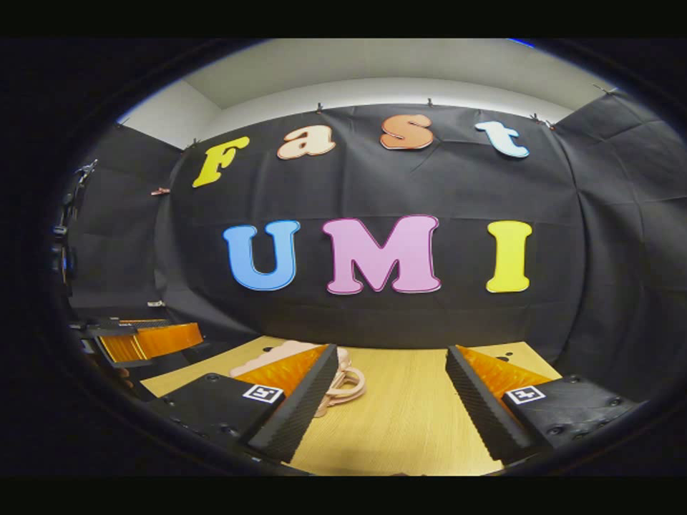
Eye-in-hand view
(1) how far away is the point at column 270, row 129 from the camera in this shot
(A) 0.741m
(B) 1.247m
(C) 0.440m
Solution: (A)
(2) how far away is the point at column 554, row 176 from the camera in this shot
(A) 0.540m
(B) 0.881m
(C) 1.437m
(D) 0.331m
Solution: (A)
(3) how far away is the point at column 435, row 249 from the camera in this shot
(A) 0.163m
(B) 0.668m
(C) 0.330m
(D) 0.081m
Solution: (B)
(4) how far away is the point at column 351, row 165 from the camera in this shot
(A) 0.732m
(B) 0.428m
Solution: (A)
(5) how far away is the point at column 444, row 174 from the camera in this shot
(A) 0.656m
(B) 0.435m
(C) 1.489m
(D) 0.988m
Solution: (A)
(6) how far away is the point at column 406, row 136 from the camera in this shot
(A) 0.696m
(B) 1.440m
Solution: (A)
